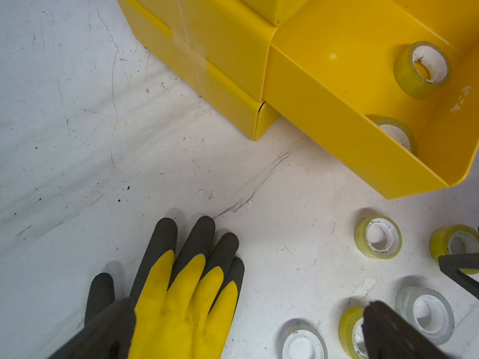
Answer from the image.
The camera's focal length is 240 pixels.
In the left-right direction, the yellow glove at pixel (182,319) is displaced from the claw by 6.1 centimetres to the left.
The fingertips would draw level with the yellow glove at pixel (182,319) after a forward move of 7.3 centimetres.
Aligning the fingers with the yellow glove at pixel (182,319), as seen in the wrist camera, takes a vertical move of 11.1 centimetres down.
